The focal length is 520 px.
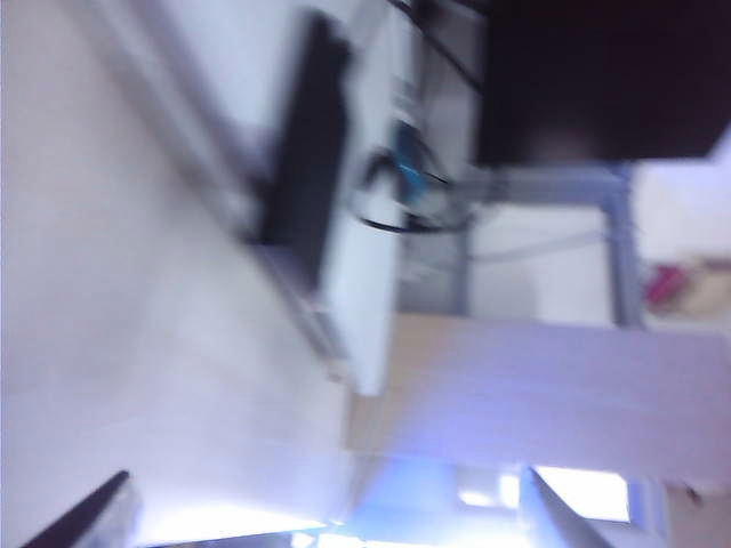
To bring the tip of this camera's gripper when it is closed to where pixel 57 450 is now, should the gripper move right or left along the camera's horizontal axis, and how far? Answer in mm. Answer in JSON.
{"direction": "left", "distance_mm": 105}

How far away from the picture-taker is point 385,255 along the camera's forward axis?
614mm

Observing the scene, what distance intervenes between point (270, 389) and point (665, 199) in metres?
0.956

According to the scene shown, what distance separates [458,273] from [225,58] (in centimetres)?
77.7

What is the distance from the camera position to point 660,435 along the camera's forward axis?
2.225ft

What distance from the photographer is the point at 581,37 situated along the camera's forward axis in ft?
1.888

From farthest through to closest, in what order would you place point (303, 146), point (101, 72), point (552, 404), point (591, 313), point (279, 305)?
point (591, 313) → point (552, 404) → point (279, 305) → point (303, 146) → point (101, 72)

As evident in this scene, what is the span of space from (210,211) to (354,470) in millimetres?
600

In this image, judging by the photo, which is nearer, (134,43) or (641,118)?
(134,43)

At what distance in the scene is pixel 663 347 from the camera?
73.1 centimetres

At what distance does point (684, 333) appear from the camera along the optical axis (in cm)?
73.7

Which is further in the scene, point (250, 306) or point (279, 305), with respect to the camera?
point (279, 305)

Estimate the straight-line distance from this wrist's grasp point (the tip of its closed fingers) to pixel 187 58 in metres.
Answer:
0.148

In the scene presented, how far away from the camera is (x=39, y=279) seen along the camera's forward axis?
0.174 m

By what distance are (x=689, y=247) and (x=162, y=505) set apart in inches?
49.78

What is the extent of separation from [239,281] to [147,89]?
0.458 ft

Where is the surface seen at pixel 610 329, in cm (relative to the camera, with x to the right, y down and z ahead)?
(33.9, 7.8, 75.1)

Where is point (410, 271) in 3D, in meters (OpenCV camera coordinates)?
(0.058, -0.007, 0.845)

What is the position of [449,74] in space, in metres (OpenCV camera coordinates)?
(0.110, -0.299, 0.774)

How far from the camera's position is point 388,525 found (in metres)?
0.749

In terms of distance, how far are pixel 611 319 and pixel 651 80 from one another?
393mm

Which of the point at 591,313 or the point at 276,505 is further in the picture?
the point at 591,313

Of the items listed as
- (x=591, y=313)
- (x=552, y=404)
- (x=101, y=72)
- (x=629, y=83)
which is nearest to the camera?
(x=101, y=72)

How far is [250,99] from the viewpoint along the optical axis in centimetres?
20.5

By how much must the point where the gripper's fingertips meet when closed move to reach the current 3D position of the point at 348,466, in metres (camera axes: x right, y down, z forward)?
(-0.029, 0.238, 0.654)

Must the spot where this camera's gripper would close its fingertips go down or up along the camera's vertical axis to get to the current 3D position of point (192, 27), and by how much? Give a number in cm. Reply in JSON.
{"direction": "up", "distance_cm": 11.8}

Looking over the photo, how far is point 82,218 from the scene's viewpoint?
0.629 feet
